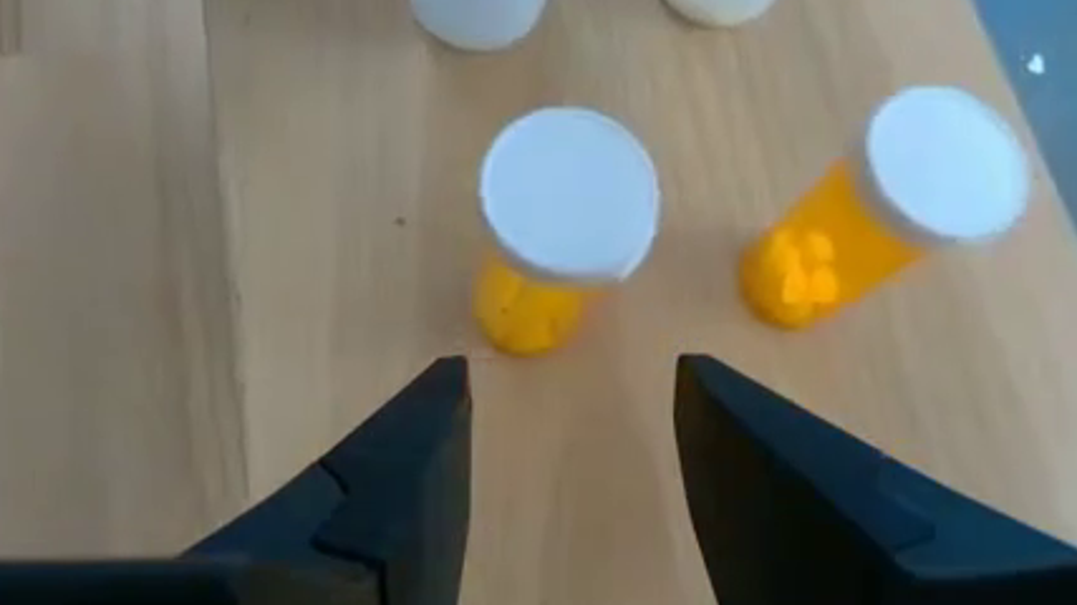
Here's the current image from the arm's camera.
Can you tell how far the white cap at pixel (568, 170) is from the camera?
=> Approx. 4.7 inches
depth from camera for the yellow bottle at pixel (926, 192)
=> Approx. 4.9 inches
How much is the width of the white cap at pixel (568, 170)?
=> Approx. 1.0 inches
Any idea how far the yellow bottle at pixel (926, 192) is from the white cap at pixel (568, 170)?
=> Approx. 2.2 inches
